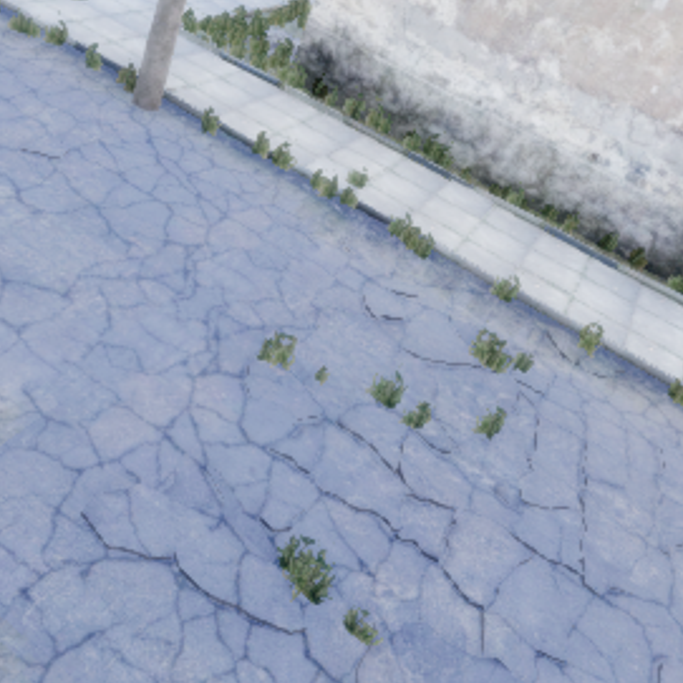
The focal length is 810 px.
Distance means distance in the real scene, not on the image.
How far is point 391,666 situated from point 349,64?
41.0 ft

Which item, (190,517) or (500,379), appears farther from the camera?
(500,379)

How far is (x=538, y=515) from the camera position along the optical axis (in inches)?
368

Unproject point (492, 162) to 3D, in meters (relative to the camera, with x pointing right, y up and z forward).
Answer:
(2.99, 3.65, 16.11)

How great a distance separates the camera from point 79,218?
34.2 feet

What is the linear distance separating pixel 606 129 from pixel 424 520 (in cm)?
949

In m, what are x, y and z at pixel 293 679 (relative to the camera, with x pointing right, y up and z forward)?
(-0.41, -2.66, 6.81)

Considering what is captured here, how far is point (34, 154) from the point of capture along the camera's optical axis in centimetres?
1116

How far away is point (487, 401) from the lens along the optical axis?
34.7 feet

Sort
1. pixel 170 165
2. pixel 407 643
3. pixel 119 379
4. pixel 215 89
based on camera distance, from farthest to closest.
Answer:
pixel 215 89
pixel 170 165
pixel 119 379
pixel 407 643

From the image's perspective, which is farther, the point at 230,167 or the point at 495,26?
the point at 495,26

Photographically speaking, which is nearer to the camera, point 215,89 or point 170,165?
point 170,165

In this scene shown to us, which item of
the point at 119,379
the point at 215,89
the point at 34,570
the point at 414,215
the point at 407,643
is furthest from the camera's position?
the point at 215,89

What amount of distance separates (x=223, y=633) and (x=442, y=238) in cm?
856

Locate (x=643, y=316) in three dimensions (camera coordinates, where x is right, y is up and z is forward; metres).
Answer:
(5.13, 0.52, 14.29)

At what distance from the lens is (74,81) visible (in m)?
13.4

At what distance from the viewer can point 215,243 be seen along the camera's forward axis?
11158mm

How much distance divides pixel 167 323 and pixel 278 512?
280cm

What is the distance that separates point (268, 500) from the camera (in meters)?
8.02

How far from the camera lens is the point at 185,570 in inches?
279

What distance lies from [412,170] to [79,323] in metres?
8.60

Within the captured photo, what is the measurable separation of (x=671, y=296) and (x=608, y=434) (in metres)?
5.23

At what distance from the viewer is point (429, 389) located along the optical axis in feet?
34.2
